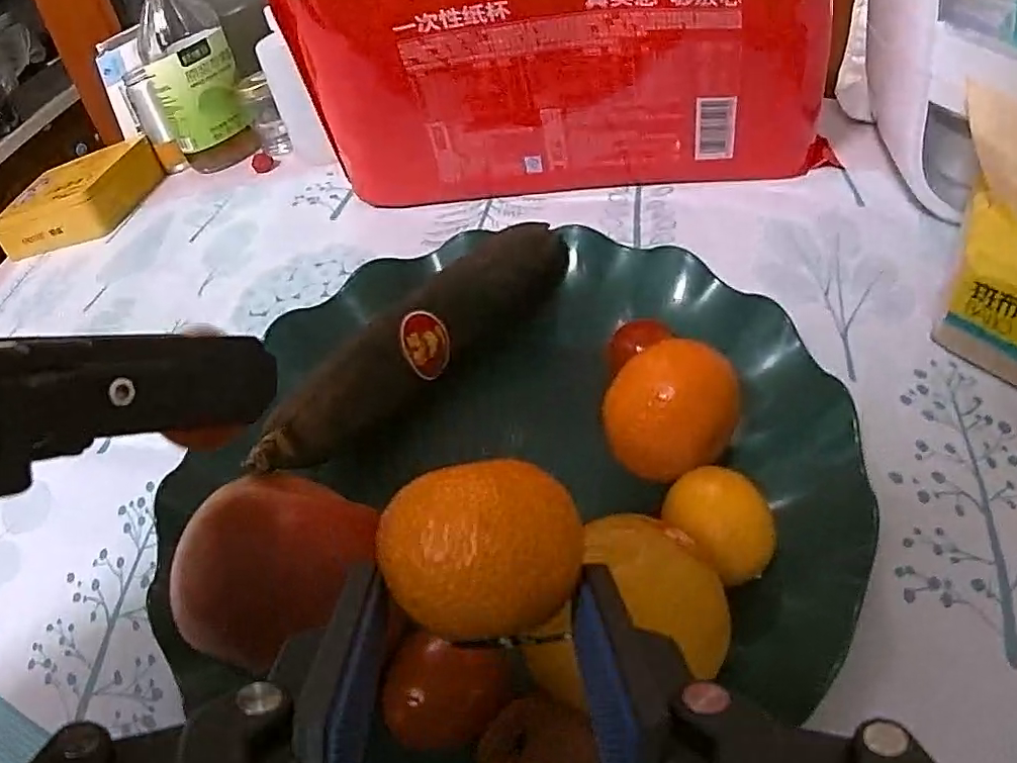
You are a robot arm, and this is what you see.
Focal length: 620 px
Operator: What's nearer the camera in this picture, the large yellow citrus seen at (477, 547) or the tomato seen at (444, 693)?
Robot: Of the large yellow citrus seen at (477, 547) and the tomato seen at (444, 693), the camera is closer to the large yellow citrus.
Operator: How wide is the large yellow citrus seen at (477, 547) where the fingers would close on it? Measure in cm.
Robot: A grasp on the large yellow citrus seen at (477, 547) requires a jaw opening of about 4cm.
